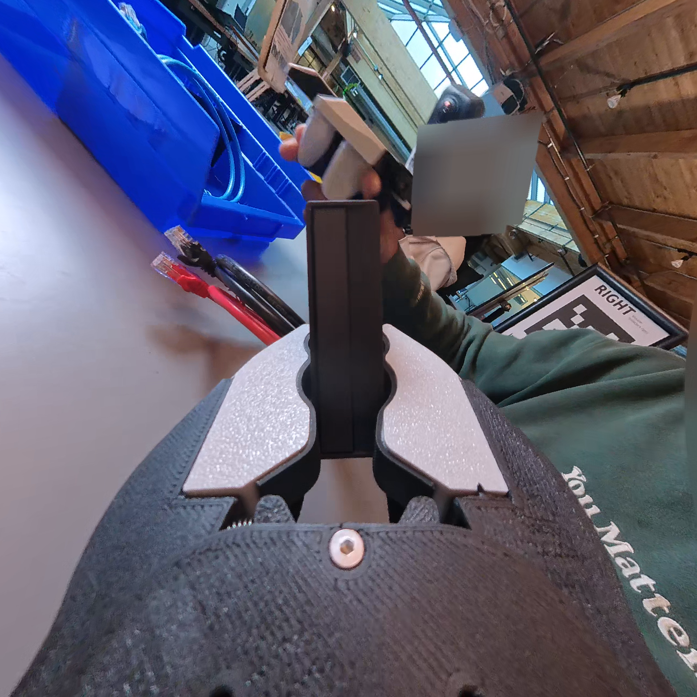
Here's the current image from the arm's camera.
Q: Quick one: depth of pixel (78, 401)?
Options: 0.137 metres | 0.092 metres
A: 0.137 metres
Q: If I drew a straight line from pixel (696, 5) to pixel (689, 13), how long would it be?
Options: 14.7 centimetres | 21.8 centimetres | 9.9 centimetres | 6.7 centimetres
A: 6.7 centimetres
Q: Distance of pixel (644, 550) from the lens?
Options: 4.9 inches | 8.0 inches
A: 8.0 inches
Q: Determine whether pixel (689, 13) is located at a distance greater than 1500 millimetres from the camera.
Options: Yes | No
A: Yes
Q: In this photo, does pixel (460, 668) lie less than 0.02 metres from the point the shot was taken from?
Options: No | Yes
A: No
